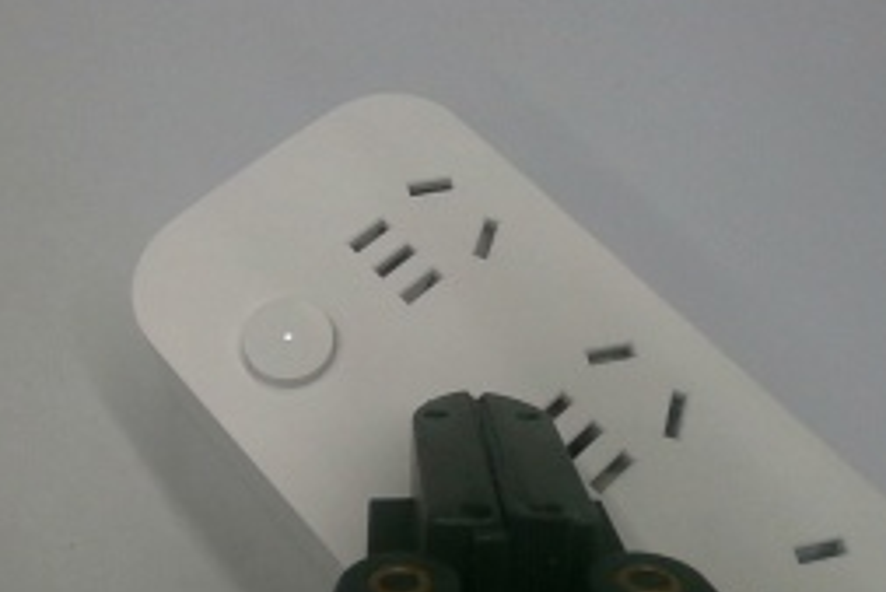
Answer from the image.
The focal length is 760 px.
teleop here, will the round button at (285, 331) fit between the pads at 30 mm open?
yep
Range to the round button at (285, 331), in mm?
120
